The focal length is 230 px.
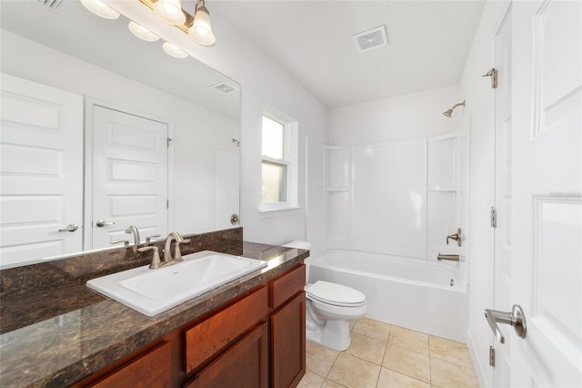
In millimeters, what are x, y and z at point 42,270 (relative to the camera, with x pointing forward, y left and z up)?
(861, 919, -281)

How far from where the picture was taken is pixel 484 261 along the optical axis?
1442 millimetres

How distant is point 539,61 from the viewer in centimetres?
49

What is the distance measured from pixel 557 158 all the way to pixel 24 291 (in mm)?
1515

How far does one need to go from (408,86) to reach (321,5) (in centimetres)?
162

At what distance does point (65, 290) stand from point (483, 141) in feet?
7.42

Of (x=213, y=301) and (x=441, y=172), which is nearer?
(x=213, y=301)

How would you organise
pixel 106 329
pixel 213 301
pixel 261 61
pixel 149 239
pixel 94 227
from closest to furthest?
pixel 106 329 < pixel 213 301 < pixel 94 227 < pixel 149 239 < pixel 261 61

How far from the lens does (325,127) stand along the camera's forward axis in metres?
3.27

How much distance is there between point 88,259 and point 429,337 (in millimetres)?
2487

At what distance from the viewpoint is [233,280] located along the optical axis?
36.5 inches

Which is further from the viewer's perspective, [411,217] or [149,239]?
[411,217]

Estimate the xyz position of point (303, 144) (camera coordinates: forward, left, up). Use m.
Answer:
(2.63, -0.14, 0.56)

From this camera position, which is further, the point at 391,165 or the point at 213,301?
the point at 391,165

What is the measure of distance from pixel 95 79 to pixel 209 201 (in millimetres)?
803

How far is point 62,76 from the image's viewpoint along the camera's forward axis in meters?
0.92

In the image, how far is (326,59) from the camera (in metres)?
2.15

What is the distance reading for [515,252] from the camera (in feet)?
1.92

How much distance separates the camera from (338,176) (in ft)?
10.7

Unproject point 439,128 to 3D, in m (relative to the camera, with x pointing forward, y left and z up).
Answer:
(2.71, -1.73, 0.76)

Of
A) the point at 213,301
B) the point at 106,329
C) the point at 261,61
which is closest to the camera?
the point at 106,329

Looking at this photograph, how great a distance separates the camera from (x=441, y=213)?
2.67m

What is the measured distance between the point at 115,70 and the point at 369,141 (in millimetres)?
2769
